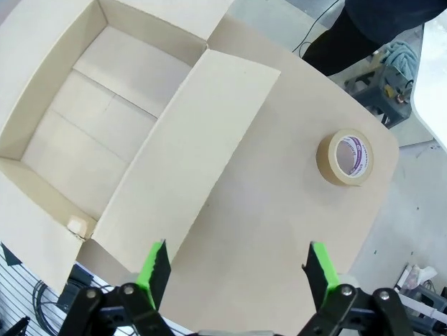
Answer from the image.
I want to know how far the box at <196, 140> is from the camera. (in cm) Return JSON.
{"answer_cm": 34.1}

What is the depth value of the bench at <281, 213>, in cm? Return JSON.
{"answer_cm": 47.4}

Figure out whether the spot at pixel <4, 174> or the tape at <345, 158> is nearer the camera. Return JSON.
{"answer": "spot at pixel <4, 174>"}

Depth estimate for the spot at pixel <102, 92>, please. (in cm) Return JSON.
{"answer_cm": 44.8}

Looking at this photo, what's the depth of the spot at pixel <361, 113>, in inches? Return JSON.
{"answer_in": 20.3}

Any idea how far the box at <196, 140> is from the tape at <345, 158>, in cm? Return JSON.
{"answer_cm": 33.7}

